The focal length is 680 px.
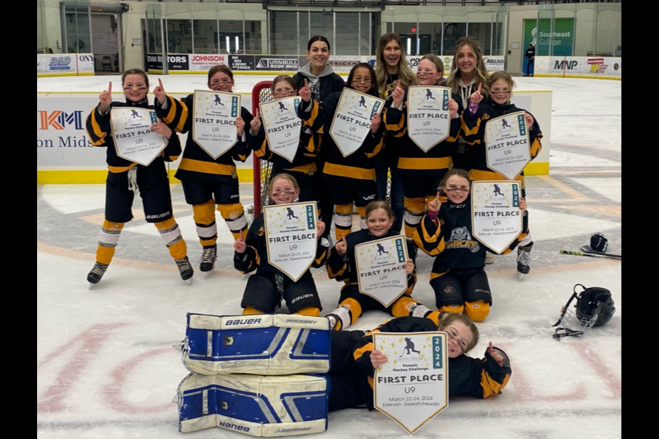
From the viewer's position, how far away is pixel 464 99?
4305 millimetres

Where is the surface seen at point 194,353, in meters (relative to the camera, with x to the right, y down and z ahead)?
(-0.51, 0.51, 2.61)

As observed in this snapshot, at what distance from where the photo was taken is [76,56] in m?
22.4

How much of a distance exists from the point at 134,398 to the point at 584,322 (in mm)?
2265

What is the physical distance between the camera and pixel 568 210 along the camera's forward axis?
631 cm

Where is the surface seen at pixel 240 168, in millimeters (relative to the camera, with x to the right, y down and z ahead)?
(-996, -573, 7664)

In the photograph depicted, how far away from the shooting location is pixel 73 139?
7402mm

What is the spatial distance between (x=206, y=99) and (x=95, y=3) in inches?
912

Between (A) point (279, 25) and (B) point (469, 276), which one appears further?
(A) point (279, 25)

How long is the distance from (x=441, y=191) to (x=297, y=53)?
22.3 metres

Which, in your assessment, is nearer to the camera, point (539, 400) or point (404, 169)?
point (539, 400)

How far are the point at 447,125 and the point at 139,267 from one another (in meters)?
2.33

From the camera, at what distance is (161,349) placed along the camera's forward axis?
3406 millimetres

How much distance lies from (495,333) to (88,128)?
267 centimetres

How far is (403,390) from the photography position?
2.60 meters

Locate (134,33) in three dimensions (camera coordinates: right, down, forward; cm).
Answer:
(-731, -700, 2569)

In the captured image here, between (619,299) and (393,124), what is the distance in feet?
5.59

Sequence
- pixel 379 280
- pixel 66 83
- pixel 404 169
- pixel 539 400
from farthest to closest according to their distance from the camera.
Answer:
1. pixel 66 83
2. pixel 404 169
3. pixel 379 280
4. pixel 539 400

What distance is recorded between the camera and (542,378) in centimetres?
307

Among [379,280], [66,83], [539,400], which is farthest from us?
[66,83]

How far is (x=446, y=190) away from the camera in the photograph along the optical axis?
12.6 feet

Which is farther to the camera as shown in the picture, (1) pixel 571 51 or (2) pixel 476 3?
(2) pixel 476 3

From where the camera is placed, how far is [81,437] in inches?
102
